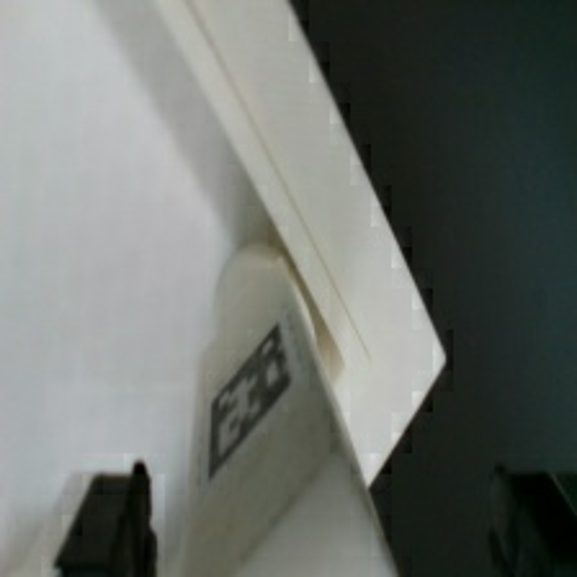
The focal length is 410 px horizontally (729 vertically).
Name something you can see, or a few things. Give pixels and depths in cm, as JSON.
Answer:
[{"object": "leg", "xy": [253, 387], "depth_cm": 9.1}]

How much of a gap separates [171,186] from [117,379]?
4.3 centimetres

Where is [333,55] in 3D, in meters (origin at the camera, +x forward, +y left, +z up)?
(0.144, -0.014, 0.045)

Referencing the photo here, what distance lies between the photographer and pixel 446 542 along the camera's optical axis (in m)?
0.187

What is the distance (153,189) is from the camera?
13.5cm

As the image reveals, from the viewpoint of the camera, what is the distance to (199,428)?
9.9 cm

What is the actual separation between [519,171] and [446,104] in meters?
0.037

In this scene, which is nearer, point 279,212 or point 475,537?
point 279,212

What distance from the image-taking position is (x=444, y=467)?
180 mm

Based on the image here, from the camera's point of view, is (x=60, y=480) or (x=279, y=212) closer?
(x=279, y=212)

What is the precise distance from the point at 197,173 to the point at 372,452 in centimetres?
7.9

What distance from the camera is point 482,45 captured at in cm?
15.5

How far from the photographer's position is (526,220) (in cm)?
17.0

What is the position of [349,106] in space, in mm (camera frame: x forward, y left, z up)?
(147, -20, 36)

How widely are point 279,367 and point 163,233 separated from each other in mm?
68

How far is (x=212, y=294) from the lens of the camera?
14.5 cm

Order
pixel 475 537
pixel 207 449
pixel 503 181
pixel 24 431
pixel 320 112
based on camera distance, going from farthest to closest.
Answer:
1. pixel 475 537
2. pixel 503 181
3. pixel 24 431
4. pixel 320 112
5. pixel 207 449

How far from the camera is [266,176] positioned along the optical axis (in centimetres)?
11.6
